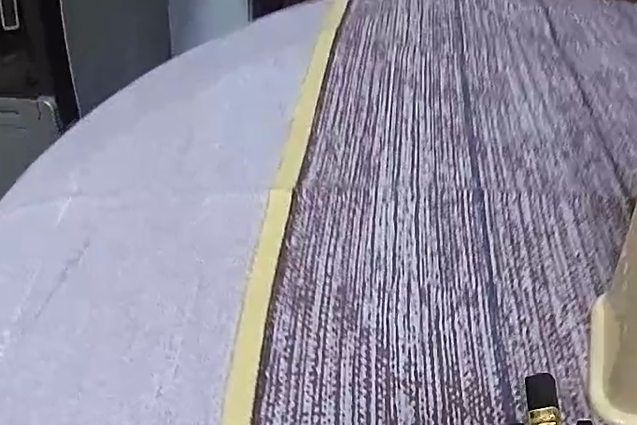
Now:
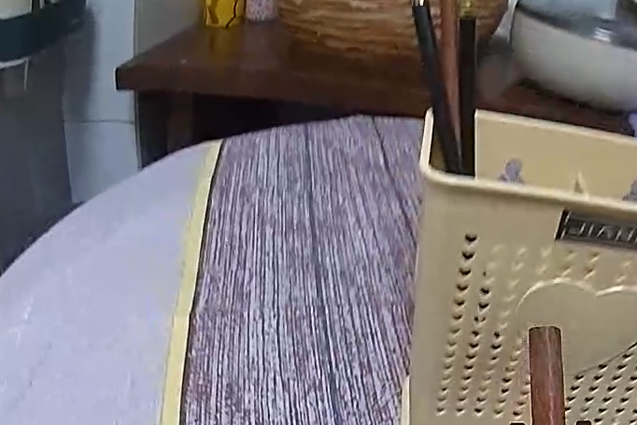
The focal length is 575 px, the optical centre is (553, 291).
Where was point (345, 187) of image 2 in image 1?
[505, 53]
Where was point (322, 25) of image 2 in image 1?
out of view
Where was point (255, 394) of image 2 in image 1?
[379, 305]
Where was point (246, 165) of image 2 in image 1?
[380, 20]
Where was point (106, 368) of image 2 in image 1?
[168, 257]
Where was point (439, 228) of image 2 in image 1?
out of view
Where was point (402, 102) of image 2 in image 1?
out of view
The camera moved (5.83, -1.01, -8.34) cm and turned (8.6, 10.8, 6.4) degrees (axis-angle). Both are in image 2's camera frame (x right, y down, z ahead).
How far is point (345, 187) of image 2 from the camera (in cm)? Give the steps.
Same point in image 1: (505, 53)
Lens distortion: too large to triangulate
Depth by eye ~ 46.5 cm
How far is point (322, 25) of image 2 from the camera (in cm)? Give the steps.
Same point in image 1: out of view, so can't triangulate
Depth by eye ~ 70.4 cm
